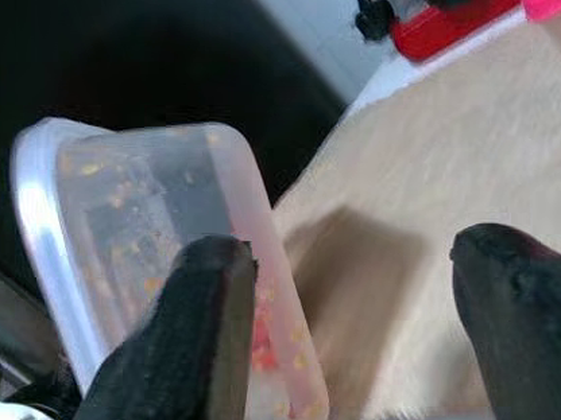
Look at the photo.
Relative to the spot at pixel (461, 171), how far back does the spot at pixel (4, 271) sit? Round it.
Answer: 8 in
Compute the depth of the spot at pixel (380, 22) in camera coordinates. Round it.
Answer: 22 in
Given the spot at pixel (558, 334) and the spot at pixel (432, 321), return the one closer to the camera.
Answer: the spot at pixel (558, 334)
